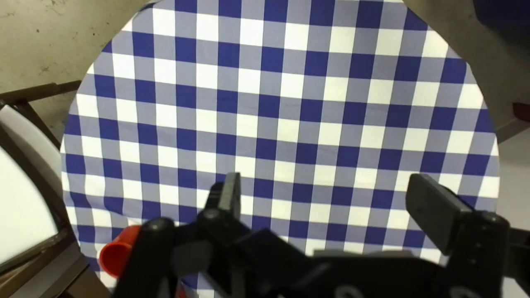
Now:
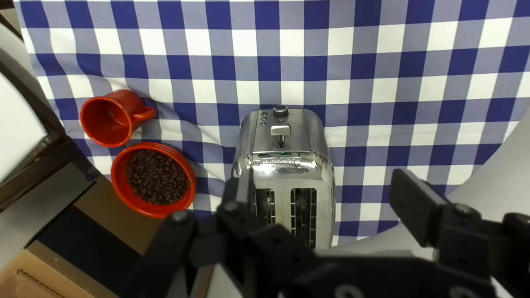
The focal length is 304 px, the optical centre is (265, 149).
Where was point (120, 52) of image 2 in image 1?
[140, 198]
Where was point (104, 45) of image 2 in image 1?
[128, 192]
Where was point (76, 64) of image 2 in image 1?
[102, 203]
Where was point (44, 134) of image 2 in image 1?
[55, 232]
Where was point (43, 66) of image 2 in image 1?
[73, 200]
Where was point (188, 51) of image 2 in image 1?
[196, 204]
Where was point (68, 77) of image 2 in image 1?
[93, 210]
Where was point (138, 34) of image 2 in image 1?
[157, 188]
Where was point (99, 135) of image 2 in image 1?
[112, 268]
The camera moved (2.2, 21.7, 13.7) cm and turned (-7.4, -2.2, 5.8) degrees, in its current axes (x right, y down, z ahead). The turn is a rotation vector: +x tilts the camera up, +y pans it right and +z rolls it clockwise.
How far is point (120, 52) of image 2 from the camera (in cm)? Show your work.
Same point in image 1: (140, 198)
Lens distortion: small
With the camera's turn undone = (140, 198) rotated by (7.4, 2.2, -5.8) degrees = (159, 169)
Disparity in y = 169 − 52 = 117 px
Pixels from centre = 169 − 149 = 20 px
Depth = (focal length × move down − pixels from centre × move ahead) ÷ disparity = (304 × 21.7 − 20 × 13.7) ÷ 117 = (6596.8 − 274) ÷ 117 = 6322.8 ÷ 117 = 54.0 cm
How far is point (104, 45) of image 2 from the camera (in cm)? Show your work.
Same point in image 1: (128, 192)
Lens distortion: small
With the camera's turn undone = (128, 192) rotated by (7.4, 2.2, -5.8) degrees = (146, 165)
Disparity in y = 165 − 45 = 120 px
Pixels from centre = 165 − 149 = 16 px
Depth = (focal length × move down − pixels from centre × move ahead) ÷ disparity = (304 × 21.7 − 16 × 13.7) ÷ 120 = (6596.8 − 219.2) ÷ 120 = 6377.6 ÷ 120 = 53.1 cm
